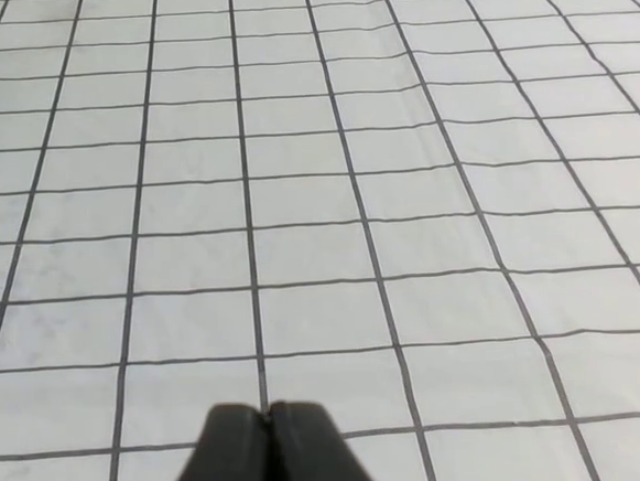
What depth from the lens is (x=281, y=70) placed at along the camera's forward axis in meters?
0.54

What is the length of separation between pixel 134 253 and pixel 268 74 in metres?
0.17

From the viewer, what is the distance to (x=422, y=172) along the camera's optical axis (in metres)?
0.45

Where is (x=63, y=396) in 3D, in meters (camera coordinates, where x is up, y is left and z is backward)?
(-0.053, 0.087, -0.335)

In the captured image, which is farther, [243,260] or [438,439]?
[243,260]

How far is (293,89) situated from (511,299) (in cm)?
19.5

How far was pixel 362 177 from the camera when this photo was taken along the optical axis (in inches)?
17.65

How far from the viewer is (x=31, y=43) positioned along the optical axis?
0.57 meters

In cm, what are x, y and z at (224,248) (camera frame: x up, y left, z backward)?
(-0.3, 3.9, -40.4)

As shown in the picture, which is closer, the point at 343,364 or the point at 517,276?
the point at 343,364

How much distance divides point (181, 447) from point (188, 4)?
0.37 metres

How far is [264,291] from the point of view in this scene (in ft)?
1.25

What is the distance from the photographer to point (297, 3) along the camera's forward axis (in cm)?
61.6

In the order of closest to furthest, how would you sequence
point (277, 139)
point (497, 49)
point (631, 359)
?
point (631, 359)
point (277, 139)
point (497, 49)

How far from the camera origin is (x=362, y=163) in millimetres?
458

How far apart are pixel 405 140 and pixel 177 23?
191 mm

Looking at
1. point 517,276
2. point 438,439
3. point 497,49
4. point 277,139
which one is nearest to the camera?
point 438,439

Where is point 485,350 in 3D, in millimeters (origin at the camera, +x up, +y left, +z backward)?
(-38, -57, -353)

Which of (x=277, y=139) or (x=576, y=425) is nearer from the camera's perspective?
(x=576, y=425)

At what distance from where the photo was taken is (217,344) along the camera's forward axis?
35.5cm

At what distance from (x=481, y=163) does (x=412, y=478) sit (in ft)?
0.62

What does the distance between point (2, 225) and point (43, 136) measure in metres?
0.08

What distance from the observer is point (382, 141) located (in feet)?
1.56
